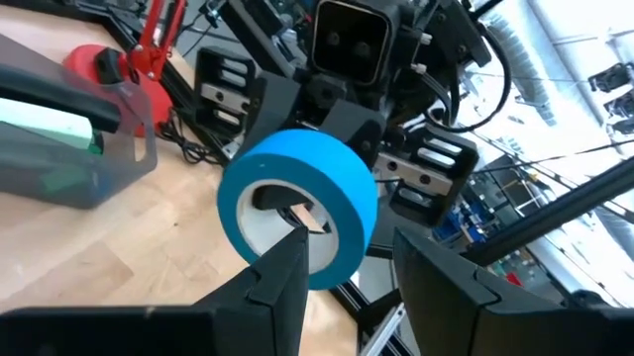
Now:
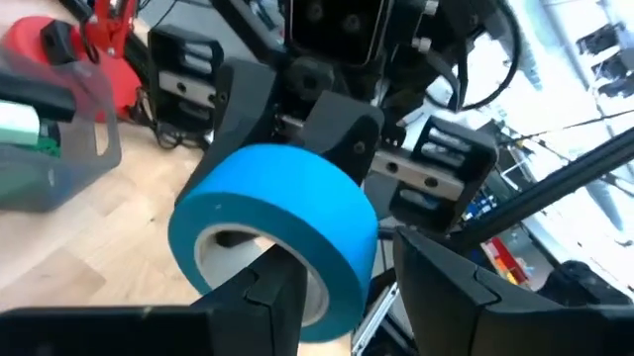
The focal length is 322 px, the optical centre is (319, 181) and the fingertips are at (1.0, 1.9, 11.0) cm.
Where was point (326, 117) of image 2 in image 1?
[339, 118]
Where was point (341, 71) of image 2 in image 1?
[352, 87]
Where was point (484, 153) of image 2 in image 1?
[470, 155]
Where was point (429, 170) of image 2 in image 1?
[424, 170]
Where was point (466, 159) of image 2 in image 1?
[455, 162]
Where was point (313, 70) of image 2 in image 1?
[330, 84]
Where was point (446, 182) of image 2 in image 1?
[437, 179]
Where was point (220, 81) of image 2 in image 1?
[254, 90]
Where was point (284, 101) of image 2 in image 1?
[304, 109]
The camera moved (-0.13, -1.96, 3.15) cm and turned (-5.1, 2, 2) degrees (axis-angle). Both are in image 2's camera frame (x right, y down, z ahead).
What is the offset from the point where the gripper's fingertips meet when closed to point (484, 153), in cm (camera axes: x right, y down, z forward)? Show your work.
Match in image 1: (470, 155)
Lens distortion: small
With the camera's turn undone = (470, 155) rotated by (5.1, -2, -2) degrees = (457, 121)
Disparity in y = 121 - 153 = -32 px
Pixels from centre = 121 - 181 = -60 px
Depth = (focal length * move down - pixels from centre * move ahead) / disparity = (322 * (-1.96) - (-60) * 3.15) / (-32) = (-631.12 - (-189)) / (-32) = -442.12 / (-32) = 13.8 cm
Right of the camera = (x - centre x) * depth / focal length = (484 - 319) * 13.8 / 322 = 7.1 cm
Down from the camera = (y - centre y) * depth / focal length = (153 - 181) * 13.8 / 322 = -1.2 cm
Offset = (right, down, depth) - fingertips = (7.1, -1.2, 13.8) - (1.0, 1.9, 11.0) = (6.1, -3.1, 2.8) cm
Between the fingers? no
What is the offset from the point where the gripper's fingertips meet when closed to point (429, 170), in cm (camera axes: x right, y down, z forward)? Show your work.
Match in image 1: (424, 170)
Lens distortion: small
With the camera's turn undone = (424, 170) rotated by (5.1, -2, -2) degrees = (411, 138)
Disparity in y = 138 - 170 = -32 px
Pixels from centre = 138 - 181 = -43 px
Depth = (focal length * move down - pixels from centre * move ahead) / disparity = (322 * (-1.96) - (-43) * 3.15) / (-32) = (-631.12 - (-135.45)) / (-32) = -495.67 / (-32) = 15.5 cm
Right of the camera = (x - centre x) * depth / focal length = (429 - 319) * 15.5 / 322 = 5.3 cm
Down from the camera = (y - centre y) * depth / focal length = (170 - 181) * 15.5 / 322 = -0.5 cm
Offset = (right, down, depth) - fingertips = (5.3, -0.5, 15.5) - (1.0, 1.9, 11.0) = (4.3, -2.4, 4.5) cm
Between the fingers? no
